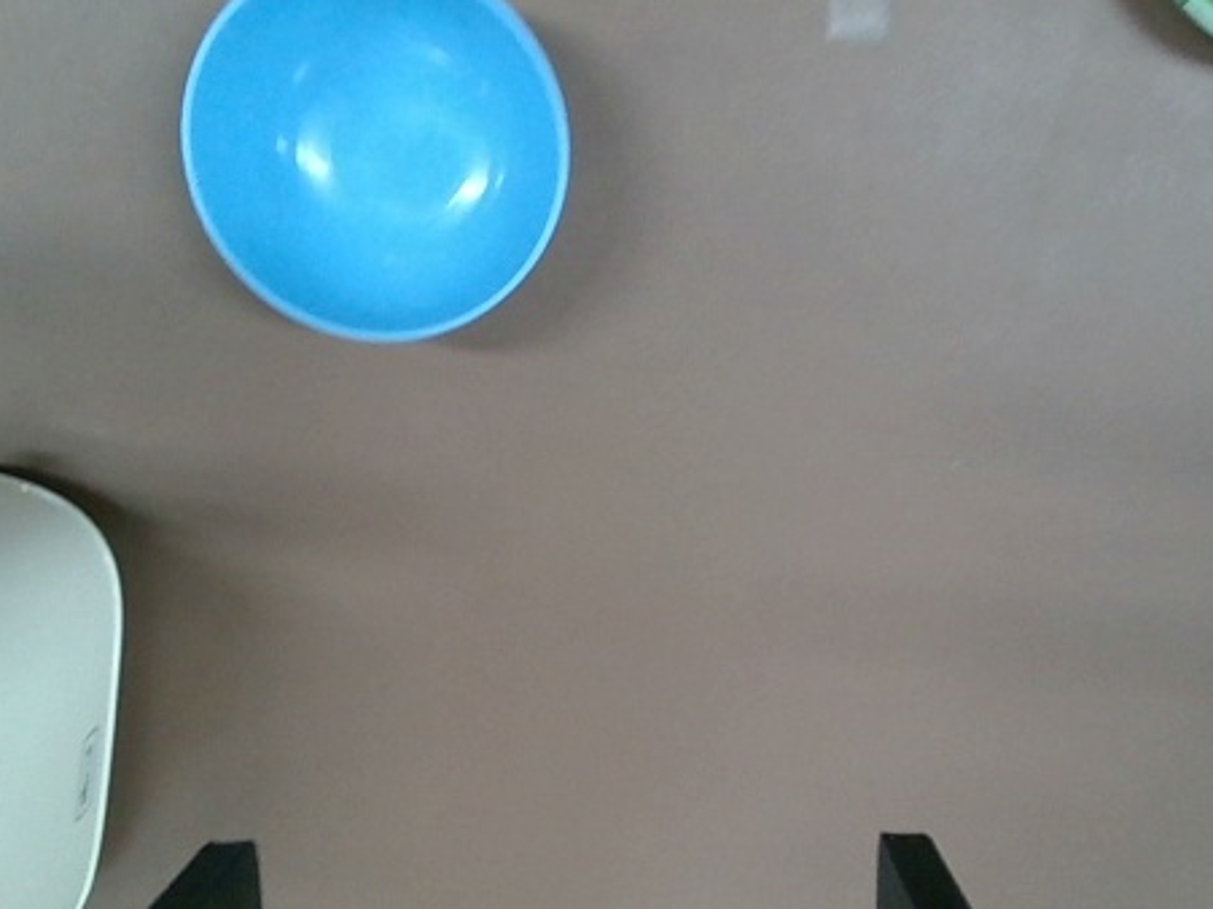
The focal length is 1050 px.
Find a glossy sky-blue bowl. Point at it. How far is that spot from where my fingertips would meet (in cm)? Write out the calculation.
Where the fingertips would meet: at (575, 857), depth ≈ 16.4 cm
Glossy sky-blue bowl: at (372, 141), depth ≈ 40.7 cm
Forward = object depth − fingertip depth = 40.7 − 16.4 = 24.3 cm
Right of the fingertips ≈ -9.5 cm
Down from the fingertips ≈ -18.8 cm
Total distance = √(forward² + right² + down²) = √(24.3² + (-9.5)² + (-18.8)²) = 32.2 cm
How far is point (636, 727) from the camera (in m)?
0.49
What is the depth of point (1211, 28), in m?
0.40
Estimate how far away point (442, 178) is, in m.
0.41
